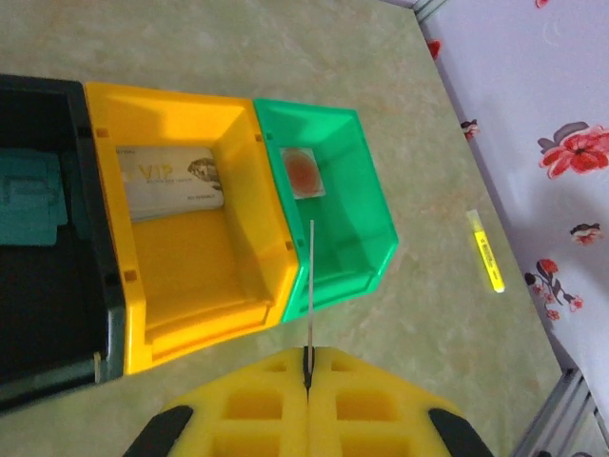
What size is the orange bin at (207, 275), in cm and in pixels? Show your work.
Physical size ~ 18.1 cm
Edges: (180, 93), (215, 343)
Apparent size = sqrt((215 - 180)**2 + (343 - 93)**2) = 252 px
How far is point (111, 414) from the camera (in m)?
0.252
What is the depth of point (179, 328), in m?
0.248
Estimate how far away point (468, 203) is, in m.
0.611
